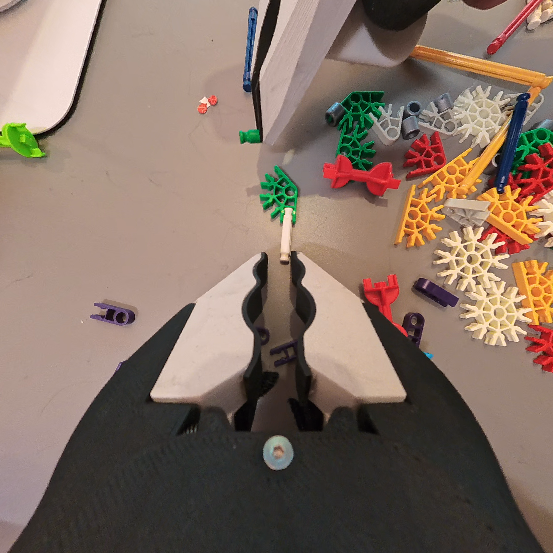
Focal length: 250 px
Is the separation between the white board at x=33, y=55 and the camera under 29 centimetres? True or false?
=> true
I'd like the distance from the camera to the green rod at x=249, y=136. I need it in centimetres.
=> 12 centimetres
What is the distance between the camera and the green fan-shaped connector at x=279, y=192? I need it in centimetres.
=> 16 centimetres
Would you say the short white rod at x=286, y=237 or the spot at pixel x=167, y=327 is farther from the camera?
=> the short white rod at x=286, y=237
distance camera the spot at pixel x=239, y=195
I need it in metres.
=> 0.16 metres
